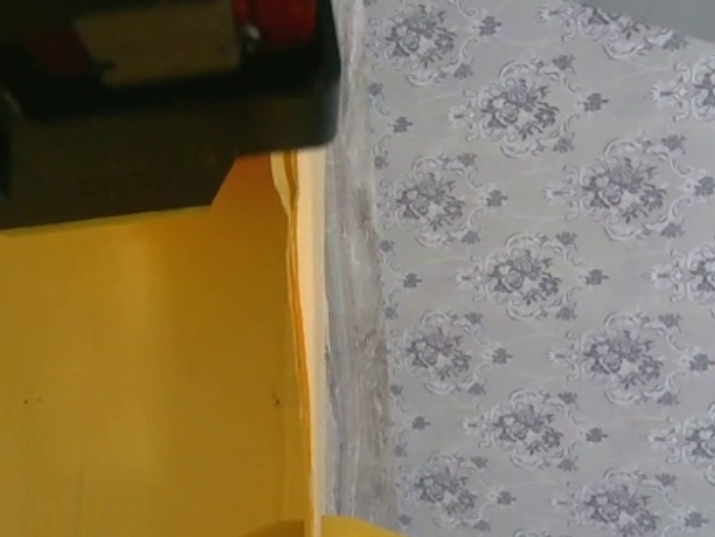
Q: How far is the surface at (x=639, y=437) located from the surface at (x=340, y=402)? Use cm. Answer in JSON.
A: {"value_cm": 22.5}
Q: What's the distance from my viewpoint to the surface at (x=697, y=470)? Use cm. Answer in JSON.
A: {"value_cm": 45.8}
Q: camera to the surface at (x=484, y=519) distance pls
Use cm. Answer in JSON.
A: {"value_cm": 51.4}
